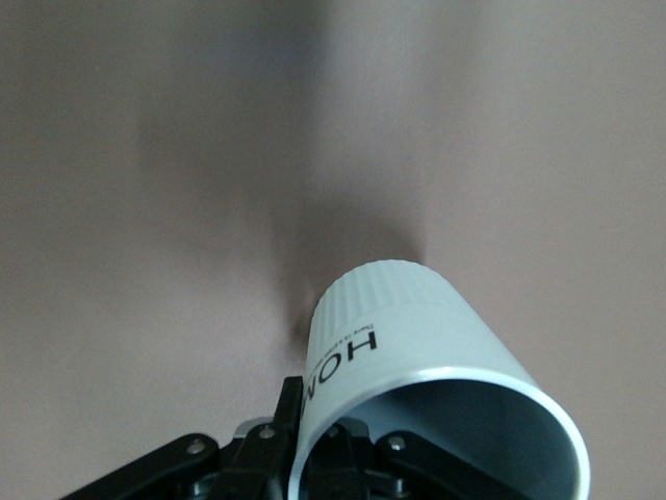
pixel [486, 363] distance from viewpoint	4.7in
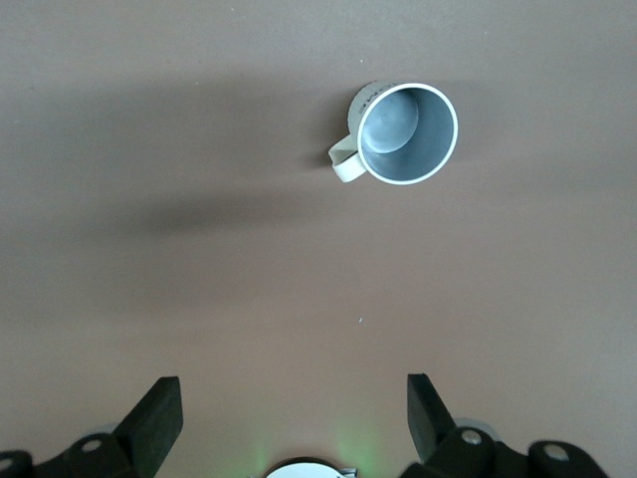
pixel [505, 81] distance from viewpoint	15.1in
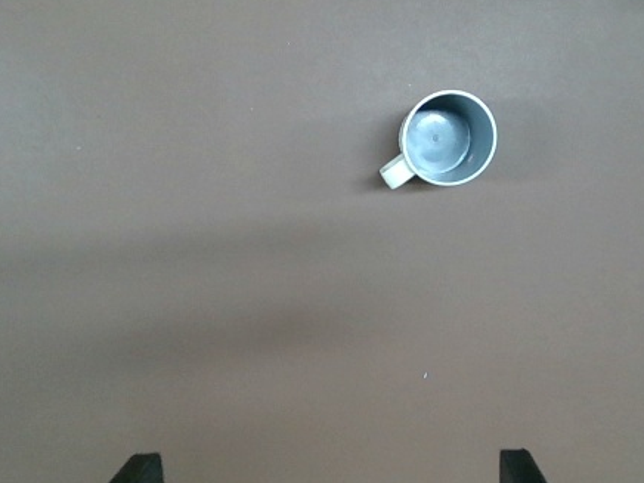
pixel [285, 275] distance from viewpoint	24.5in
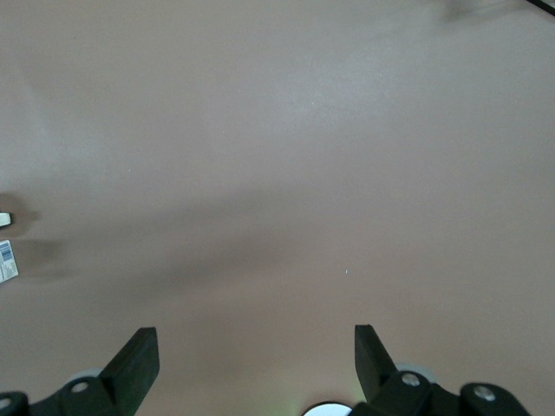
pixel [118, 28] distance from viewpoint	21.8in
